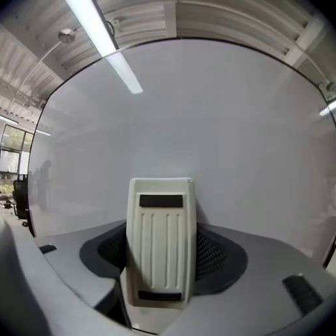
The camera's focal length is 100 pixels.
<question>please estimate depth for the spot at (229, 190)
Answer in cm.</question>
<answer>10.8 cm.</answer>
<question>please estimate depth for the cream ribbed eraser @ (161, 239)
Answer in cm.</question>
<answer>7.5 cm.</answer>
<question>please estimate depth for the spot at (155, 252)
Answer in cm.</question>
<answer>7.0 cm.</answer>
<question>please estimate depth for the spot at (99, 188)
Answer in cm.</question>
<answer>11.6 cm.</answer>
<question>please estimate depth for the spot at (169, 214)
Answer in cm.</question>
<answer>8.3 cm.</answer>
